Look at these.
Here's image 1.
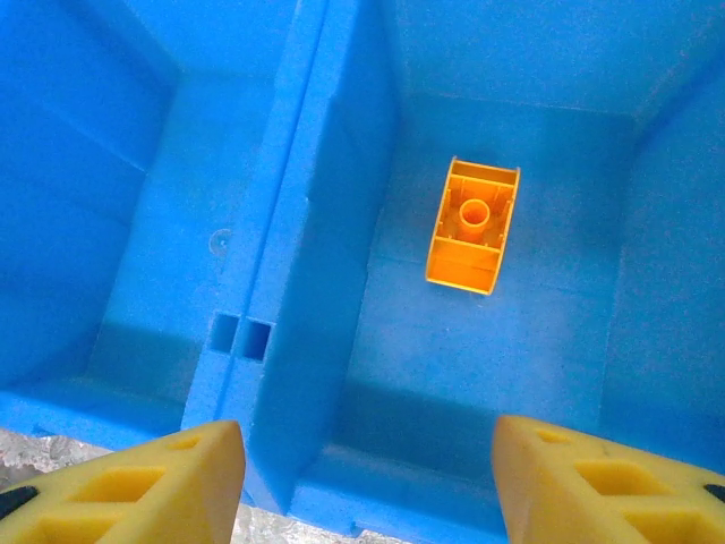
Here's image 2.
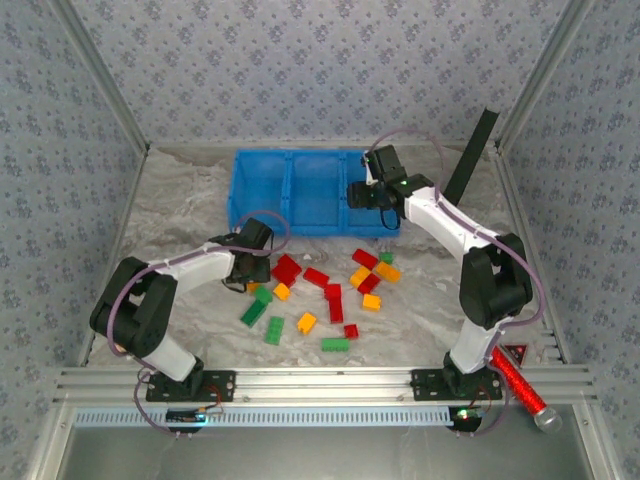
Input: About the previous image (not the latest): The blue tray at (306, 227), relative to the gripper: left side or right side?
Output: Left for the blue tray at (306, 227).
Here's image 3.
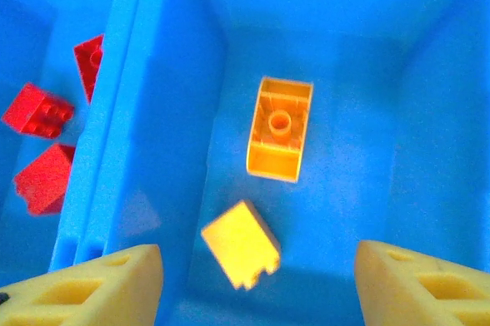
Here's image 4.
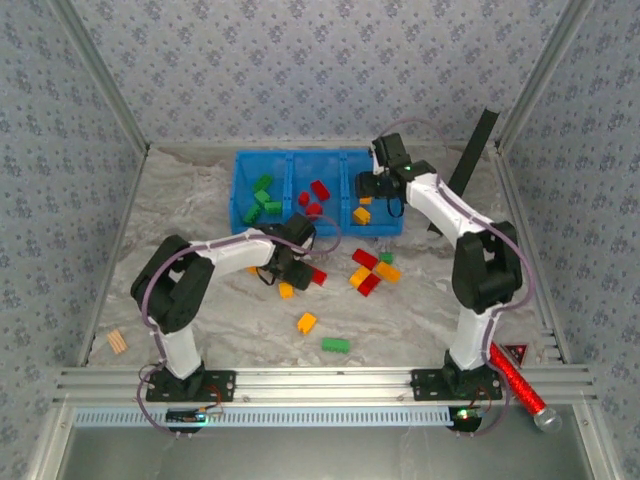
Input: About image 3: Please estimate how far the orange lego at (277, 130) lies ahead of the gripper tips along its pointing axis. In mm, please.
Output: Around 115 millimetres forward.
